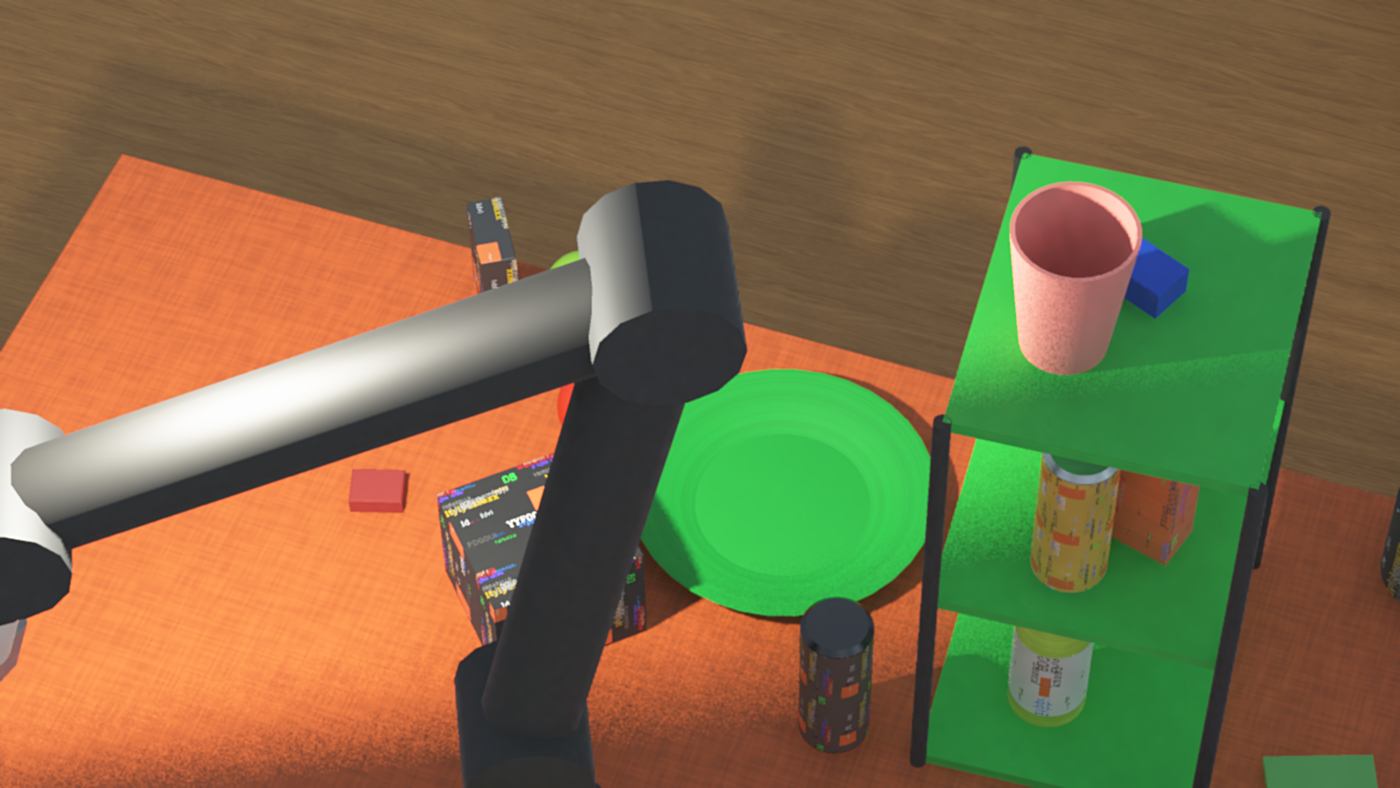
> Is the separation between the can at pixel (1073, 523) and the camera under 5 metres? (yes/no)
yes
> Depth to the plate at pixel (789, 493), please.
2.73 metres
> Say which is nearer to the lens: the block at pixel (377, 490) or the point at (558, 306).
the point at (558, 306)
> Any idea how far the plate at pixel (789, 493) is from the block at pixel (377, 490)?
0.32 metres
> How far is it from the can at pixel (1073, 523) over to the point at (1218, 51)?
1.97 metres
